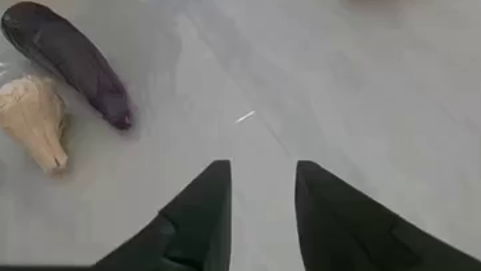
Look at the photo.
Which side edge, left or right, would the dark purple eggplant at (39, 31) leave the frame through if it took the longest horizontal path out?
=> right
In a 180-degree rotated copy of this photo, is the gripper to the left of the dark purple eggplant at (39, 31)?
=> yes
